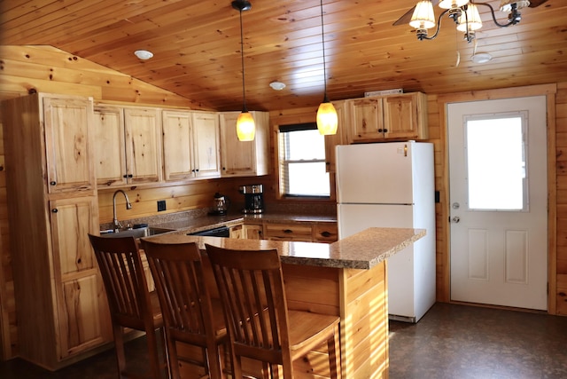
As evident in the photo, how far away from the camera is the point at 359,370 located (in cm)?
250

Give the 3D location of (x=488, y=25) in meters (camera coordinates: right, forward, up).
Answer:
(1.36, 3.10, 1.09)

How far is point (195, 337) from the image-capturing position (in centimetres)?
223

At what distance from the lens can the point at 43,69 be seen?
150 inches

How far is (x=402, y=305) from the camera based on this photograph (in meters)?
4.11

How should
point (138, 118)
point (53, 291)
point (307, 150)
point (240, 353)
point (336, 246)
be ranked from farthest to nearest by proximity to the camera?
point (307, 150)
point (138, 118)
point (53, 291)
point (336, 246)
point (240, 353)

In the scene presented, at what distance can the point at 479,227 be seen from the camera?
14.4 ft

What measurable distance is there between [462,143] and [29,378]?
4.08m

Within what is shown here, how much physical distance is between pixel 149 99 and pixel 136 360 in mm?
2504

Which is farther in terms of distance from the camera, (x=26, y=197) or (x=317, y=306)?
(x=26, y=197)

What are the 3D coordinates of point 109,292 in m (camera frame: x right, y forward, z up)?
(-0.95, 2.55, -0.56)

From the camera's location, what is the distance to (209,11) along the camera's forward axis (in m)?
3.21

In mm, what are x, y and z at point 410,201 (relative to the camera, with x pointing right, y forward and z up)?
(1089, 3994, -99)

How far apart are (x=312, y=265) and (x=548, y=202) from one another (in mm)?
2853

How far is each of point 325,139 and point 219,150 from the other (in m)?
1.16

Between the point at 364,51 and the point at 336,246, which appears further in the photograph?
the point at 364,51

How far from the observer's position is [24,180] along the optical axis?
3492mm

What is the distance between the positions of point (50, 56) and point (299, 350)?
326 centimetres

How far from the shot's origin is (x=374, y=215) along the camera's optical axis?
418 cm

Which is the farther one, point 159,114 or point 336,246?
point 159,114

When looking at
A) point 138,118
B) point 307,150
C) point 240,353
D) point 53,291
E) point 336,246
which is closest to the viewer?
point 240,353

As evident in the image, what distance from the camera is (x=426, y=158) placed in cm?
430

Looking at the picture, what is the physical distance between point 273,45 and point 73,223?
6.73 ft
